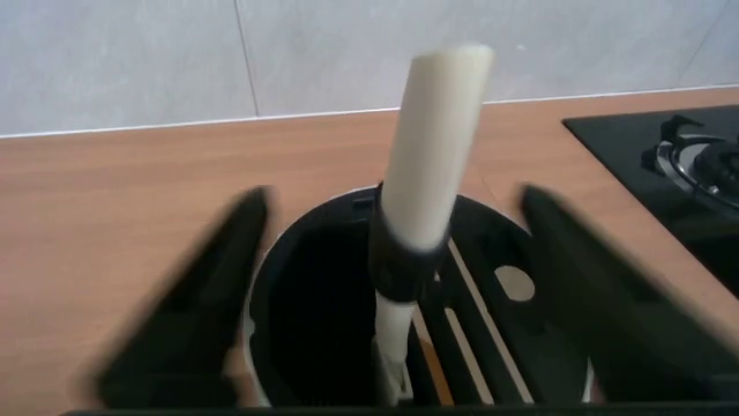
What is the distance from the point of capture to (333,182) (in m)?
0.518

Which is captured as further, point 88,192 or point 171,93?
point 171,93

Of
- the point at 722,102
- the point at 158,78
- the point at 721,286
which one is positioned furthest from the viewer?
the point at 722,102

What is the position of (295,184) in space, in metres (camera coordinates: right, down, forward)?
(-0.097, -0.039, 0.511)

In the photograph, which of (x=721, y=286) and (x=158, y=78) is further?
(x=158, y=78)

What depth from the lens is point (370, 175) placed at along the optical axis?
539mm

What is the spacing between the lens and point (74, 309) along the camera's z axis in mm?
357

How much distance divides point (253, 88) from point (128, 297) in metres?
0.377

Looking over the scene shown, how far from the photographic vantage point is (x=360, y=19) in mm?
559

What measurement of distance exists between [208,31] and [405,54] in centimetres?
30.2

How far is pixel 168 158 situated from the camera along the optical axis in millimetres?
538

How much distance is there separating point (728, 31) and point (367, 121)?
721 mm

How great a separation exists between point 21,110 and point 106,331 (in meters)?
0.436

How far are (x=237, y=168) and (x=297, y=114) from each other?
0.571 ft

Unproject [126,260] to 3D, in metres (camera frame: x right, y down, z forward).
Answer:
(-0.260, 0.051, 0.403)

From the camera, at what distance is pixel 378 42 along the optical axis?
0.590m

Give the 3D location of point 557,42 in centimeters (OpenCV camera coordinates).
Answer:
(33.5, -30.0, 65.0)

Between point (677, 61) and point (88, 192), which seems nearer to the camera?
point (88, 192)

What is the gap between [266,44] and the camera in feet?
1.849

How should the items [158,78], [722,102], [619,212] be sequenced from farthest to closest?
[722,102] → [158,78] → [619,212]

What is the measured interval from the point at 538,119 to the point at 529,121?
0.86 inches

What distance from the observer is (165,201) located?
47.2cm

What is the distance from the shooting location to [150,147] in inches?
21.78
